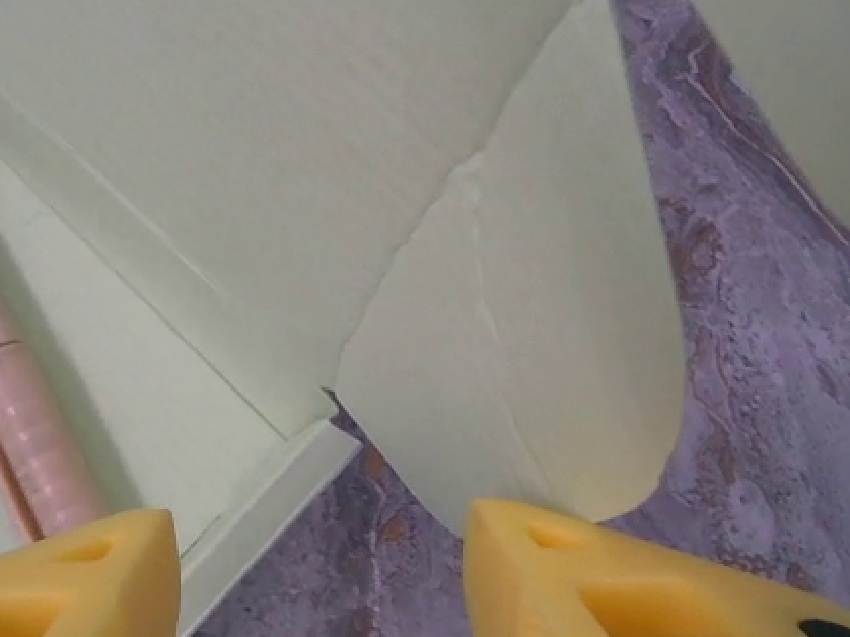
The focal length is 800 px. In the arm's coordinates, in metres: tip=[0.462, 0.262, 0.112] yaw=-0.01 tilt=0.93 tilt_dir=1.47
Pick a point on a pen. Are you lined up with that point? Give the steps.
Pen: at (41, 469)
Spot straight below the gripper: (271, 596)
Offset right in the picture ≈ -0.048 m
Offset up in the picture ≈ 0.022 m
Picture right, in the arm's axes = (cos(yaw), sin(yaw)) = (cos(-0.01), sin(-0.01)) = (1.000, -0.010)
Picture up, in the arm's axes = (-sin(yaw), cos(yaw)) = (0.010, 1.000)
Move = offset right · picture right + offset up · picture up = -0.048 · (1.000, -0.010) + 0.022 · (0.010, 1.000) = (-0.048, 0.022) m
New position = tip + move = (0.462, 0.262) + (-0.048, 0.022) = (0.414, 0.284) m
Length of the move = √((-0.048)² + 0.022²) = 0.053 m
Lined up (within 0.02 m)? 0.053 ≥ 0.02, so no
